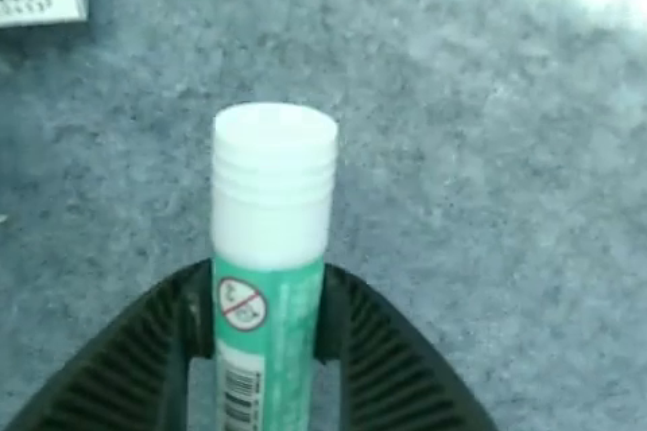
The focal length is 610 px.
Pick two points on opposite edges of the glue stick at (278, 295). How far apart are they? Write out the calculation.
True size ≈ 2.0 cm
Endpoints: (213, 294), (318, 297)
Size in pixels = sqrt((318 - 213)^2 + (297 - 294)^2) = 105 px
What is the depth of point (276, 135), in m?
0.103
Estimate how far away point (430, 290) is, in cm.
16.0
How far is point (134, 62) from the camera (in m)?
0.136
